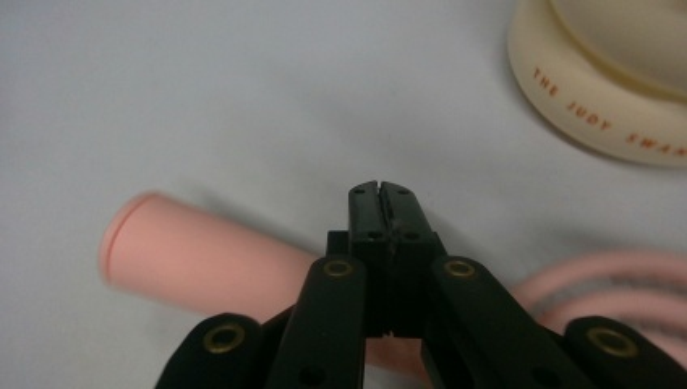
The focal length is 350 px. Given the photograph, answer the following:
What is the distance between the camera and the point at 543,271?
0.10 m

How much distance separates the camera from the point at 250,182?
13.8 centimetres

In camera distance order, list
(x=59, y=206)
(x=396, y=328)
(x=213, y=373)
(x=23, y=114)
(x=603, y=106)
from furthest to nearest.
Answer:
1. (x=23, y=114)
2. (x=59, y=206)
3. (x=603, y=106)
4. (x=396, y=328)
5. (x=213, y=373)

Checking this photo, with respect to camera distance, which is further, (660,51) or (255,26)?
(255,26)

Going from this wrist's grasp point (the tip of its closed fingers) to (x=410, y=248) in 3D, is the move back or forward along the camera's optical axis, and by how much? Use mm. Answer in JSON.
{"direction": "back", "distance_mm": 36}

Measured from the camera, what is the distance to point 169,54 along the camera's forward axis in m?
0.17

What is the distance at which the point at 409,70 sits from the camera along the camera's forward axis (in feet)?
0.51

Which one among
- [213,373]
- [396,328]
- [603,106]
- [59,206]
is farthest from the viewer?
[59,206]

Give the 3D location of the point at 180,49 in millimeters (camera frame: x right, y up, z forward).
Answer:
(-79, 70, 170)

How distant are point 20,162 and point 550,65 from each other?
0.21 meters

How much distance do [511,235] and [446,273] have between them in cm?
6.5

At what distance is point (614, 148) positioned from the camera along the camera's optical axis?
118 millimetres

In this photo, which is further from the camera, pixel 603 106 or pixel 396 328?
pixel 603 106

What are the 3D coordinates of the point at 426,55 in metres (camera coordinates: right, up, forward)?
(0.038, 0.062, 0.158)

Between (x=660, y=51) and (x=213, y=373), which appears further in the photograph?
(x=660, y=51)

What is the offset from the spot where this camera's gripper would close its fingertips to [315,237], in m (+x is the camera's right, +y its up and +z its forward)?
(-0.019, -0.009, 0.015)

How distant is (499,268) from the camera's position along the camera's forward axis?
0.12m

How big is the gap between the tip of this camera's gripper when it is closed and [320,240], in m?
0.02

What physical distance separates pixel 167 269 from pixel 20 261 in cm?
7.9

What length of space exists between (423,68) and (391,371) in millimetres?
123

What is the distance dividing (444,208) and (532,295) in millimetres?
44

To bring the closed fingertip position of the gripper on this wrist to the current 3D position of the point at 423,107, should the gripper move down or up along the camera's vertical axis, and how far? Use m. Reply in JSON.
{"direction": "up", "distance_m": 0.043}

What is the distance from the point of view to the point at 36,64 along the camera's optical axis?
0.566 feet

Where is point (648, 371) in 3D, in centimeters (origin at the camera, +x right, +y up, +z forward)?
(4.3, -2.5, 4.9)

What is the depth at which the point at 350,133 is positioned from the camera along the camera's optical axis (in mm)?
144

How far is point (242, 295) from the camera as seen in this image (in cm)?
8.5

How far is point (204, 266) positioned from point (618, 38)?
12.8 cm
